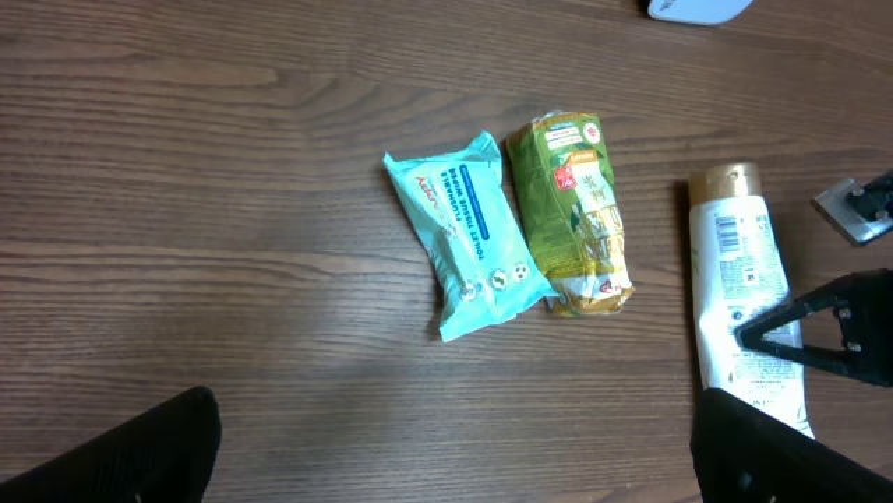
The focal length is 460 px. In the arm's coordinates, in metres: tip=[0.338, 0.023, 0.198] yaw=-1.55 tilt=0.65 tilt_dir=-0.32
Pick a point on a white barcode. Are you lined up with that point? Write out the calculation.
White barcode: pixel (727, 222)
Spot straight below the gripper: (368, 350)
Error right in the image ≈ 0.250 m
Error up in the image ≈ 0.090 m
Image right, in the arm's axes = (cos(yaw), sin(yaw)) = (cos(-1.55), sin(-1.55)) = (0.021, -1.000)
Image up, in the arm's axes = (-sin(yaw), cos(yaw)) = (1.000, 0.021)
Move = error right × image right + error up × image up = 0.250 × (0.021, -1.000) + 0.090 × (1.000, 0.021) = (0.095, -0.248) m
Target = tip + move = (0.338, 0.023) + (0.095, -0.248) = (0.433, -0.225) m
Length of the move = √(0.095² + (-0.248)²) = 0.266 m
Lined up (within 0.02 m)? 0.266 ≥ 0.02, so no
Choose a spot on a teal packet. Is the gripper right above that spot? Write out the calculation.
Teal packet: pixel (494, 284)
Spot straight below the gripper: (368, 350)
Error right in the image ≈ 0.075 m
Error up in the image ≈ 0.042 m
Image right, in the arm's axes = (cos(yaw), sin(yaw)) = (cos(-1.55), sin(-1.55)) = (0.021, -1.000)
Image up, in the arm's axes = (-sin(yaw), cos(yaw)) = (1.000, 0.021)
Move = error right × image right + error up × image up = 0.075 × (0.021, -1.000) + 0.042 × (1.000, 0.021) = (0.044, -0.074) m
Target = tip + move = (0.338, 0.023) + (0.044, -0.074) = (0.382, -0.051) m
Length of the move = √(0.044² + (-0.074)²) = 0.086 m
Lined up (within 0.02 m)? 0.086 ≥ 0.02, so no
